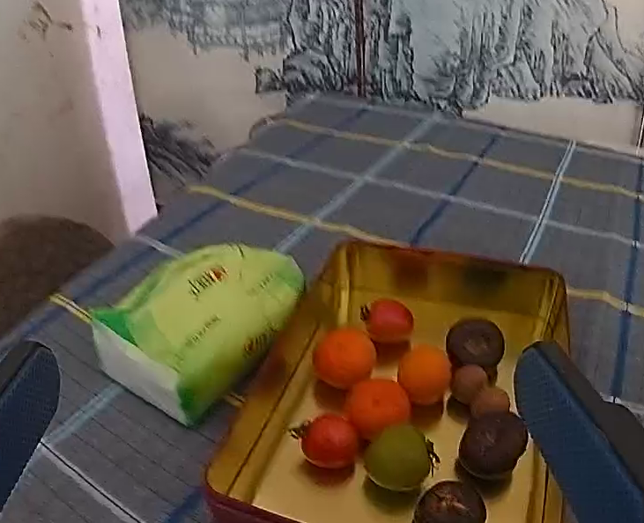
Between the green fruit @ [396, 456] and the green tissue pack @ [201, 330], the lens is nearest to the green fruit.
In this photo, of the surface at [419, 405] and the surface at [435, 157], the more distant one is the surface at [435, 157].
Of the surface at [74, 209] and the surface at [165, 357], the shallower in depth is the surface at [165, 357].
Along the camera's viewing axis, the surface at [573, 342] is 38.2cm out.
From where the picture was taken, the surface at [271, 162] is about 65.6cm away.
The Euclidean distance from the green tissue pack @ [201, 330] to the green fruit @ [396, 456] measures 14.1cm.
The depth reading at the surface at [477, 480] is 29.5cm.
